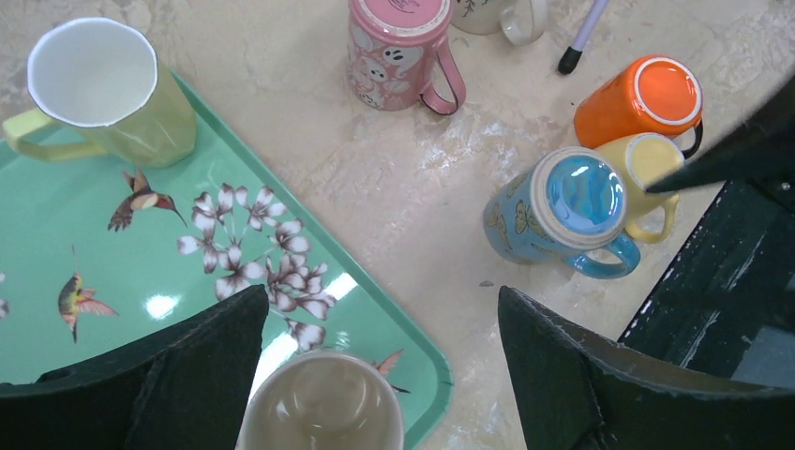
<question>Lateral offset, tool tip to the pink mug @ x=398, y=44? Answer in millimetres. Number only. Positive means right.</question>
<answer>5</answer>
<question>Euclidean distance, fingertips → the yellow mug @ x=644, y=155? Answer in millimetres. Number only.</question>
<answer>295</answer>
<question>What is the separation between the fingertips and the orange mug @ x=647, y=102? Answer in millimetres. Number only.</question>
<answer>350</answer>
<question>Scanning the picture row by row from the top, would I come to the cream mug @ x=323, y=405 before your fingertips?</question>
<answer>no</answer>
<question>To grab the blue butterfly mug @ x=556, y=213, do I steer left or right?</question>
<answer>right</answer>
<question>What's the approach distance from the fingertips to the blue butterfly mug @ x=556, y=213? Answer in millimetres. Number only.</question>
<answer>130</answer>
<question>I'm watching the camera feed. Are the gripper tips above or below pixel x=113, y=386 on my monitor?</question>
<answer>above</answer>
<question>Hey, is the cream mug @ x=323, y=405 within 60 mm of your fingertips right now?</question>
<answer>no</answer>
